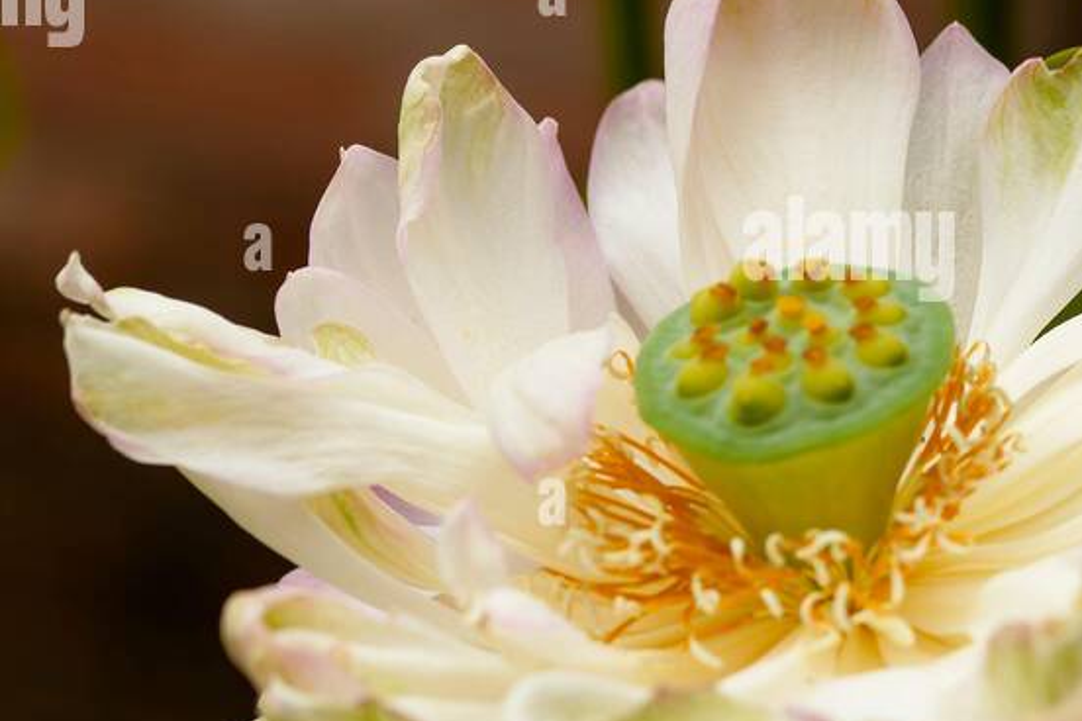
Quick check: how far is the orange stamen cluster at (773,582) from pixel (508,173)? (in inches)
Going straight from the orange stamen cluster at (773,582) to pixel (508,173) covers 2.0 inches.
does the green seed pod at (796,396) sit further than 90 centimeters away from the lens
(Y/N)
N
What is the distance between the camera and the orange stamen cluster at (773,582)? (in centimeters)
Looking through the camera, the orange stamen cluster at (773,582) is about 44.1 centimeters away.
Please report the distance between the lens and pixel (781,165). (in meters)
Pixel (781,165) appears at a camera distance of 0.453 meters.
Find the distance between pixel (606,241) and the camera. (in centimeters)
Pixel (606,241) has a depth from the camera of 46.4 centimeters.
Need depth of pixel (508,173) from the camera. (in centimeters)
The range from the camera to pixel (508,173) is 44.4 centimeters.
